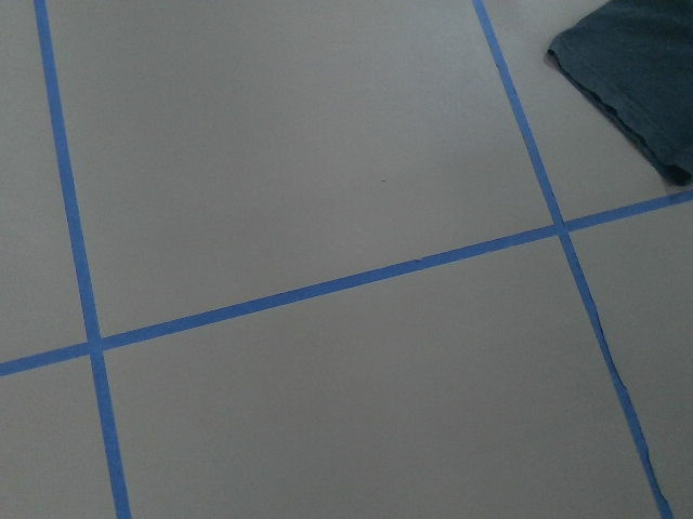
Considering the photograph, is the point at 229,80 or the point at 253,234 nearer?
the point at 253,234

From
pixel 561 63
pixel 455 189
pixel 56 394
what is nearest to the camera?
pixel 56 394

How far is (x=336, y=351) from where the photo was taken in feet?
1.338

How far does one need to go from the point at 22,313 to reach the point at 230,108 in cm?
23.7

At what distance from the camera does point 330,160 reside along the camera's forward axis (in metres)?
0.443

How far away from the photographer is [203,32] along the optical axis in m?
0.459

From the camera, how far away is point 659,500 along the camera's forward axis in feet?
1.333

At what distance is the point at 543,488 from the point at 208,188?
1.203 ft

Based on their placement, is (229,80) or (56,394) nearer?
(56,394)

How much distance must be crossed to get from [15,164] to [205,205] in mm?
160

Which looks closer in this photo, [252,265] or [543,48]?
[252,265]

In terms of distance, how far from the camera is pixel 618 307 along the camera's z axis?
438 millimetres

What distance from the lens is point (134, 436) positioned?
0.381 metres

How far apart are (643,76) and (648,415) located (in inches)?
12.63

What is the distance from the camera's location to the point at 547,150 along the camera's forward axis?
1.527 ft

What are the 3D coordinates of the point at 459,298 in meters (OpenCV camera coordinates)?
(0.095, 0.031, 0.427)

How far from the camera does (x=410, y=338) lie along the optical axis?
416 millimetres

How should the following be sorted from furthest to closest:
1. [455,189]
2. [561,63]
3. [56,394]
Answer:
[561,63] → [455,189] → [56,394]

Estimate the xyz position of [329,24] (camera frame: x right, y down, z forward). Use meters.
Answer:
(-0.016, -0.224, 0.473)

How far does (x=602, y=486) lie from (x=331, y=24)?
0.466 m

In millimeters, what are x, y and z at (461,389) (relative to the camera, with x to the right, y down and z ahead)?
(94, 104, 411)

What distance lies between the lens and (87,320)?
1.298ft

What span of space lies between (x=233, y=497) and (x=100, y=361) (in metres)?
0.146
